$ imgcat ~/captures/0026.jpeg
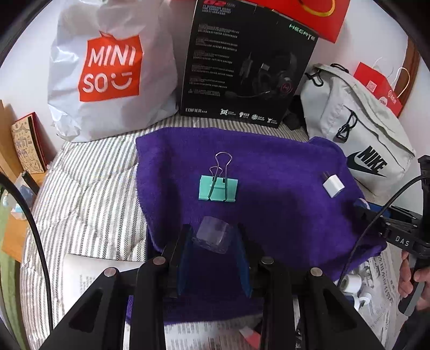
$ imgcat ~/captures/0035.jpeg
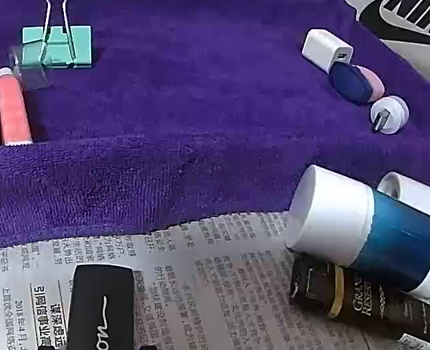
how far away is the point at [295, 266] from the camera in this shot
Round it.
It's about 0.16 m away.
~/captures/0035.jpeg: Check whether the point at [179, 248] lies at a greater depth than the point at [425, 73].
No.
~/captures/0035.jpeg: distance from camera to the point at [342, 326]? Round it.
Its depth is about 0.15 m.
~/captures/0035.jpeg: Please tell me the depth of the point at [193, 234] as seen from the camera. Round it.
Around 0.16 m.
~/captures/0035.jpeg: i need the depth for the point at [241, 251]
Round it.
I'd estimate 0.17 m.
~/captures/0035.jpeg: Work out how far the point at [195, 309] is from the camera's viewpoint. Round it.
Roughly 0.14 m from the viewpoint.
